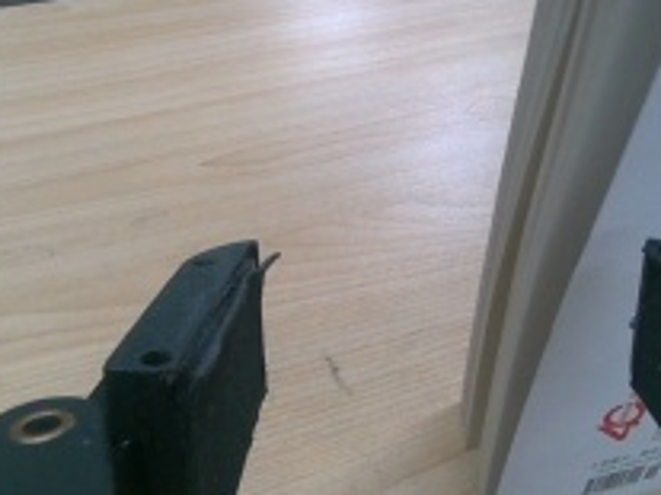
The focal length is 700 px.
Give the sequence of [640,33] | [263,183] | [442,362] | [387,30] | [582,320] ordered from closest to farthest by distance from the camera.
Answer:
1. [640,33]
2. [582,320]
3. [442,362]
4. [263,183]
5. [387,30]

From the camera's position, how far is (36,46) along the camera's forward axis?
0.36 m

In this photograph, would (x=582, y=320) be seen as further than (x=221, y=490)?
Yes

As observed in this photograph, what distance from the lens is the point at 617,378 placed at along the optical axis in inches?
5.89

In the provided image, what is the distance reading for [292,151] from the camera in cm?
29.9

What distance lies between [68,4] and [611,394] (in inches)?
14.28

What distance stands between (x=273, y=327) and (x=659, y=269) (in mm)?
152

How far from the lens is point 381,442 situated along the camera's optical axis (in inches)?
7.75

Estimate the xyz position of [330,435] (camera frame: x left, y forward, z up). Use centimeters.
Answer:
(0.0, 19.9, -5.4)

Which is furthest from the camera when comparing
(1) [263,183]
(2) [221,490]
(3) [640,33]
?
(1) [263,183]

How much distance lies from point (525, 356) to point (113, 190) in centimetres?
19.0

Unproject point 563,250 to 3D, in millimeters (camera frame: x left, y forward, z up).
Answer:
(-44, 127, -1)

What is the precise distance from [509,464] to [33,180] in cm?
21.4

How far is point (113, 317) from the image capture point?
0.756 ft

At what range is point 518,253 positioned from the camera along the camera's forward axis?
143 mm

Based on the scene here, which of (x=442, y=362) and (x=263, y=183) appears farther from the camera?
(x=263, y=183)

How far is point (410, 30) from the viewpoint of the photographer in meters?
0.39

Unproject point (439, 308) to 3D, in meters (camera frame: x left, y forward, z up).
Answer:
(-0.037, 0.235, -0.021)

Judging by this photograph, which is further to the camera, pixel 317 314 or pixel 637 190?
pixel 317 314

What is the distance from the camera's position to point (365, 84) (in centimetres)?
34.2

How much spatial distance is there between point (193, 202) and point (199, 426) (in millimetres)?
208

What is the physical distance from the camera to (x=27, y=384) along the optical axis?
21.1cm

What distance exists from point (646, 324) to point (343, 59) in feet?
0.94
